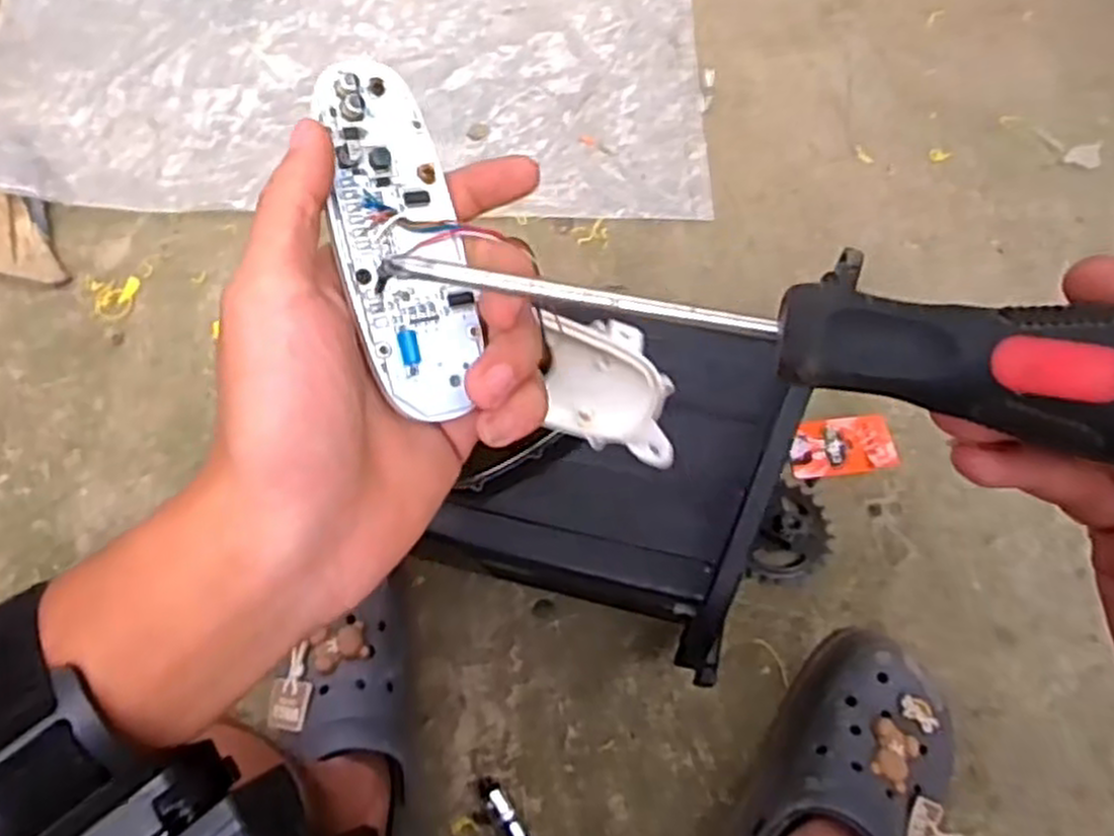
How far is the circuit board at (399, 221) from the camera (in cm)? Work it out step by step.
Edges: (354, 57), (440, 422)
Physical span ≈ 11.5 cm
Span in the image = sqrt((440 - 354)^2 + (422 - 57)^2) = 375 px
Focal length ≈ 800 px
Depth = focal length * physical span / span in the image = 800 * 11.5 / 375 = 24.5 cm
